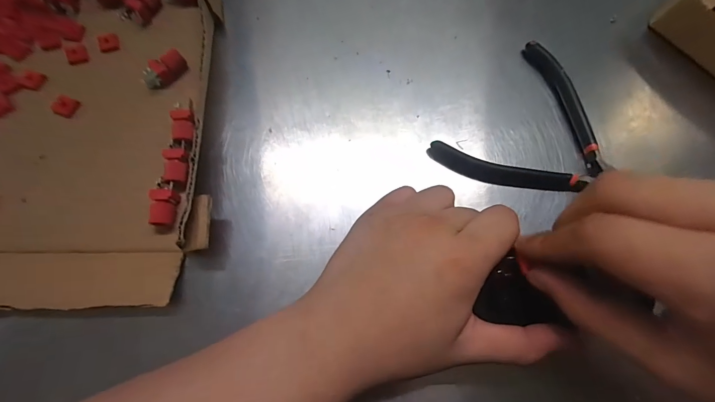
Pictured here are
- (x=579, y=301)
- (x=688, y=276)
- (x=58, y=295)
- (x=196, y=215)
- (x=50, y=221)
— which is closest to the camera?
(x=688, y=276)

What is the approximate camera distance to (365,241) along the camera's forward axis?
0.176 metres

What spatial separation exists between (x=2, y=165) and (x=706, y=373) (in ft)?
1.251

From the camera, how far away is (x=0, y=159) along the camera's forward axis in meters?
0.218

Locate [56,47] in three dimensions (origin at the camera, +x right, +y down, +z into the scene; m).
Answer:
(-0.231, -0.117, 0.247)

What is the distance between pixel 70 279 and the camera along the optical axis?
0.351 metres

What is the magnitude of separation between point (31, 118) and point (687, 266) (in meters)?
0.367

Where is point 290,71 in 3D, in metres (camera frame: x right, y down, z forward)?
(-0.072, -0.138, 0.345)

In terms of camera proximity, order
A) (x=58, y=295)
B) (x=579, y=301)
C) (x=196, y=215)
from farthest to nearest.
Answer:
(x=58, y=295) → (x=196, y=215) → (x=579, y=301)

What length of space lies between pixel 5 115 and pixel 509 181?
36.5cm

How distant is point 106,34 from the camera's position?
25.4cm

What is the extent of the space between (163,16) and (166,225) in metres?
0.182

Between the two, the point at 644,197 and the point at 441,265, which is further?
the point at 441,265

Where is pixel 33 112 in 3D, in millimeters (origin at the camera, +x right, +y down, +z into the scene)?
(-233, -64, 232)

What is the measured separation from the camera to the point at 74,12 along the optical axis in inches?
9.99

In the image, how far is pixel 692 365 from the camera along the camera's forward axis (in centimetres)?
11.2

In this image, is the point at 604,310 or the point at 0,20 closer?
the point at 604,310

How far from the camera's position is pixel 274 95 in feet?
1.093

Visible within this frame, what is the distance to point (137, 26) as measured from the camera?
260 mm

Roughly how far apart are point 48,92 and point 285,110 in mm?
185

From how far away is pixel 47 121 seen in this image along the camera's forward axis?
0.760ft
